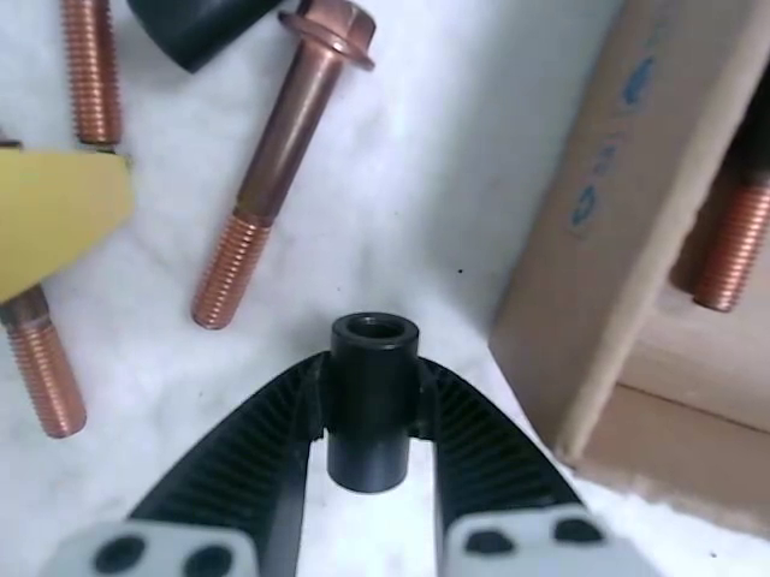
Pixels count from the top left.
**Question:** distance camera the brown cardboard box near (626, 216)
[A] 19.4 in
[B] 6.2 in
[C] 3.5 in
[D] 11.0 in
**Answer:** C

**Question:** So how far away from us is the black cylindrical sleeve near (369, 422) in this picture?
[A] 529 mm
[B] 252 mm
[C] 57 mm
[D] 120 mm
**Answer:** D

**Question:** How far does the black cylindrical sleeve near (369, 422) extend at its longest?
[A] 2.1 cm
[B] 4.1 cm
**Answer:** B

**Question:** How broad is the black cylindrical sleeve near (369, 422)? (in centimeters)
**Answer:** 1.9 cm

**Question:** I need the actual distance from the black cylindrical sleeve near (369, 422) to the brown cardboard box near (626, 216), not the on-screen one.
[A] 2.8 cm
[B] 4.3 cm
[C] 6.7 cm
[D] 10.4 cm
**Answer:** C

